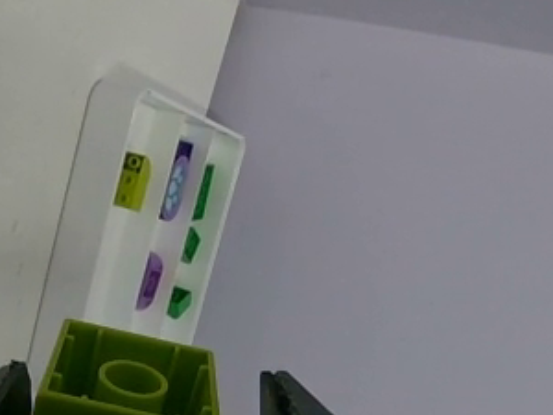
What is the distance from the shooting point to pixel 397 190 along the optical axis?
0.779 meters

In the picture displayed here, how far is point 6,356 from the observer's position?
21.29 inches

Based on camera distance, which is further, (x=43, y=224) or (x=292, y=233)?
(x=292, y=233)

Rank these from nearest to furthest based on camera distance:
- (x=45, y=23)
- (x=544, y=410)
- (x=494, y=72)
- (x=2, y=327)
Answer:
(x=45, y=23), (x=2, y=327), (x=544, y=410), (x=494, y=72)

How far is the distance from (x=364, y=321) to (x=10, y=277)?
1.281 ft

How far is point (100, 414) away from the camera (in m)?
0.116

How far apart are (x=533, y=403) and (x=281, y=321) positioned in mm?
263

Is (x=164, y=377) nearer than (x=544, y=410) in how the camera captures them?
Yes

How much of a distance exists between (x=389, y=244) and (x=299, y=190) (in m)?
0.112

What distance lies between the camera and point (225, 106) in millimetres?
836

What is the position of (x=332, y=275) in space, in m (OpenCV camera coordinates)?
(0.059, 0.074, 0.786)

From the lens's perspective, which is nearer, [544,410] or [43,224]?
[43,224]

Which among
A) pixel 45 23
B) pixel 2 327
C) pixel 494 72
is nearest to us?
pixel 45 23

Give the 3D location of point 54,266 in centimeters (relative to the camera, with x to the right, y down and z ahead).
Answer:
(-18.0, 4.7, 57.0)

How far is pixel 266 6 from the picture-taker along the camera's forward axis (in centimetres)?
83.3

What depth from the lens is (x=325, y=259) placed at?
790 millimetres

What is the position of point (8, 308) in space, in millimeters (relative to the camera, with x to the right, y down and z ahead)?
(-205, 77, 529)

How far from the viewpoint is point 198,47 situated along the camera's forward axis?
734 mm

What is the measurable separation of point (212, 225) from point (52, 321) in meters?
0.277

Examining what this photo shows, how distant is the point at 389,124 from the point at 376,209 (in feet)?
0.292

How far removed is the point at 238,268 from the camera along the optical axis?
812 mm

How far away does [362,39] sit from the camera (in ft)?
2.646

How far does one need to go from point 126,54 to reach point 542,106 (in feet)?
1.343
